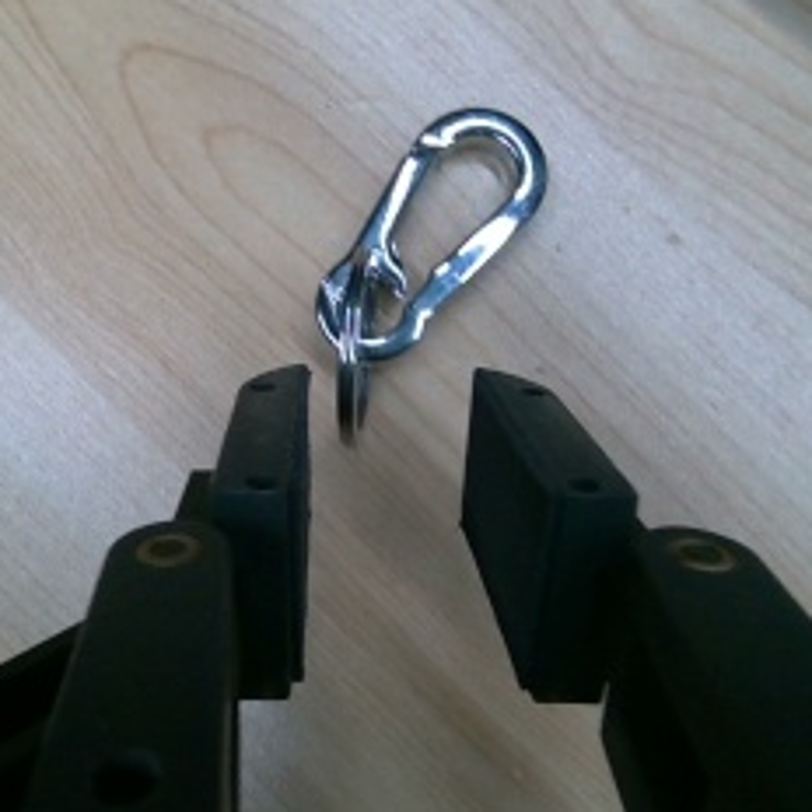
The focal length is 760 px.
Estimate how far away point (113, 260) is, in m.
0.13
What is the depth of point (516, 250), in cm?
12.8
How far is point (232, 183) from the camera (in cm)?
13.2
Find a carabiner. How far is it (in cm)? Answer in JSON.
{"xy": [369, 274], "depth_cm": 12.7}
